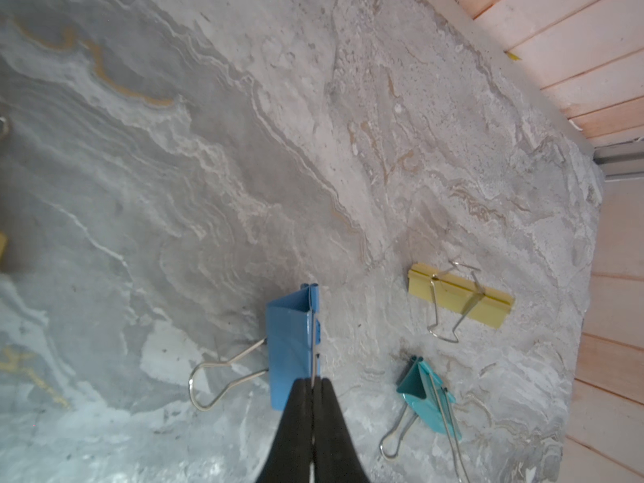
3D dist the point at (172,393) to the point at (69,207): 7.8 cm
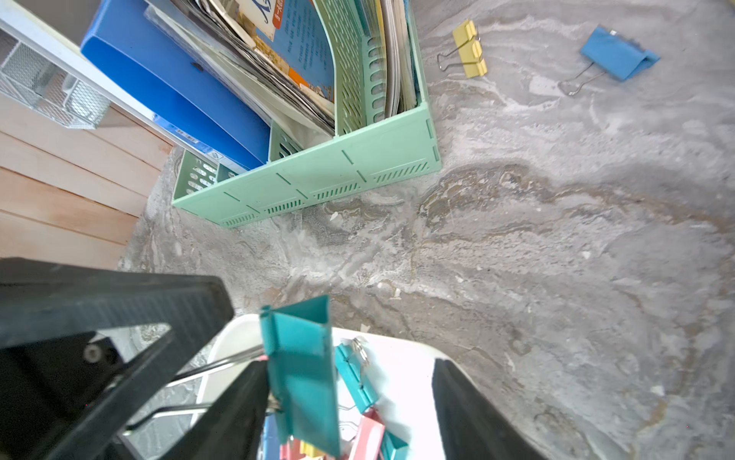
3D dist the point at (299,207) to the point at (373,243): 11.9 cm
